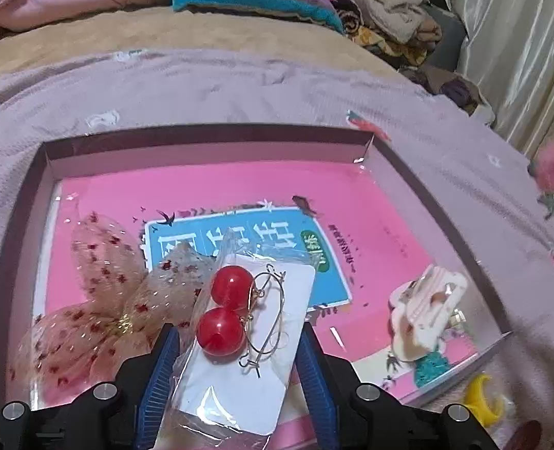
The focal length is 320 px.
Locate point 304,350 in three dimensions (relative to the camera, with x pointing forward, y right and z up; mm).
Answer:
(106, 10, -44)

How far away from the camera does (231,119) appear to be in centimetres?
31.0

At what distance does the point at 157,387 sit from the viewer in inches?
3.07

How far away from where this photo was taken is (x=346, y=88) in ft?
1.546

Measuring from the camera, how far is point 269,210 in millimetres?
231

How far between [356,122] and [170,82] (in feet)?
0.776

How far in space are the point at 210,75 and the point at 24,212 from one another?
31.6 centimetres

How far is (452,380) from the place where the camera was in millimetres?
136

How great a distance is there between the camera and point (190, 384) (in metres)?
0.105

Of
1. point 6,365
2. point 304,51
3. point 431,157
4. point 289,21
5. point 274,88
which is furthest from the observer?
point 289,21

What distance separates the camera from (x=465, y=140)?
47.2 cm

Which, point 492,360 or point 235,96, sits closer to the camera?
point 492,360

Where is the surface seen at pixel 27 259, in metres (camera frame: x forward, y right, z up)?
(0.144, -0.147, -0.017)

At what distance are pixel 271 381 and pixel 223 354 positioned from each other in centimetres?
2.2

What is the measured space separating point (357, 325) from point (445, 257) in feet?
0.345

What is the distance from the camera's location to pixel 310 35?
0.809 m

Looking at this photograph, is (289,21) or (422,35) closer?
(289,21)

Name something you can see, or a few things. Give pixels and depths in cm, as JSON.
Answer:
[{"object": "sheer spotted bow", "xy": [101, 309], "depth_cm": 12.4}, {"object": "shallow pink box", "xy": [204, 147], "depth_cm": 24.8}]
